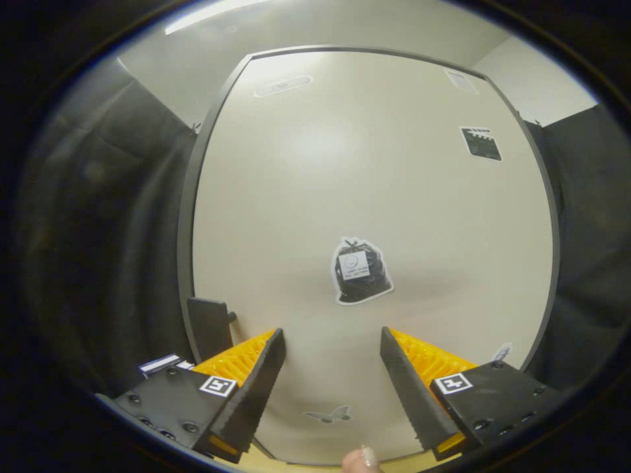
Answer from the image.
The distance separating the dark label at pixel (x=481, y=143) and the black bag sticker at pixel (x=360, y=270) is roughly 0.177 metres.
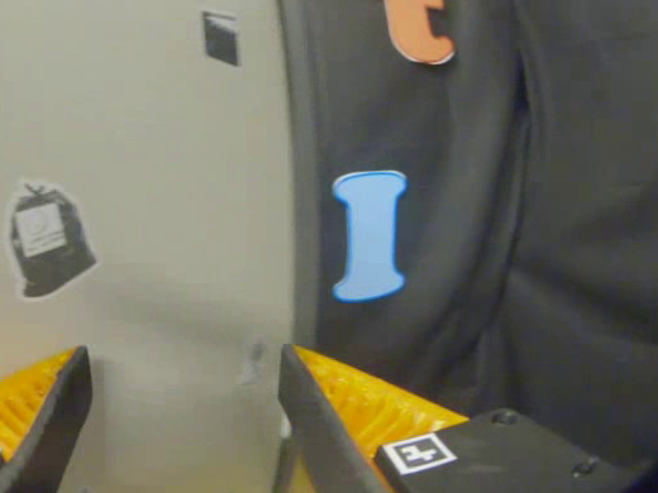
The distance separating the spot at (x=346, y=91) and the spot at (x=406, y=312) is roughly 0.622 metres.
